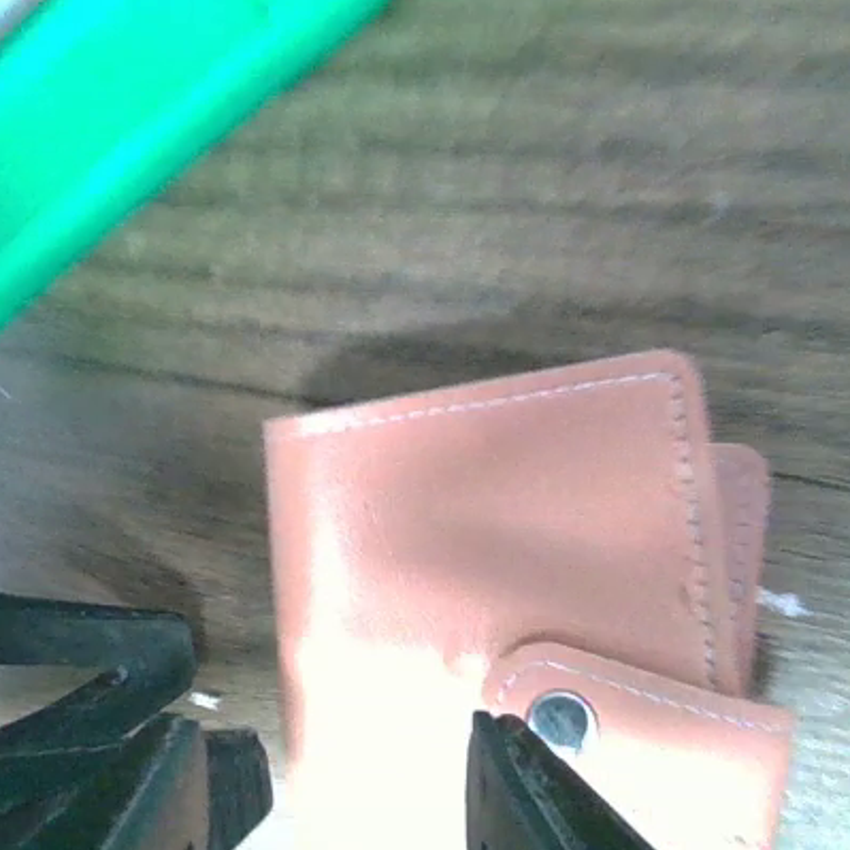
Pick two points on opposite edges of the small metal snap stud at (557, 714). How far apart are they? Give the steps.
True size ≈ 1.0 cm
Endpoints: (539, 697), (591, 744)
Apparent size = √((591 − 539)² + (744 − 697)²) = 70 px
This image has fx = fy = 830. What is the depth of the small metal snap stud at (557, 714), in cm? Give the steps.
Distance = focal length × true size ÷ apparent size = 830 × 1.0 ÷ 70 = 11.9 cm
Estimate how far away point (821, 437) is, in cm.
12.6
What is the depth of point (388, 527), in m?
0.130
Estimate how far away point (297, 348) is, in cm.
15.4
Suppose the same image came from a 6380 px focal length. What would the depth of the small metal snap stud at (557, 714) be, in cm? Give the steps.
Distance = focal length × true size ÷ apparent size = 6380 × 1.0 ÷ 70 = 91.1 cm
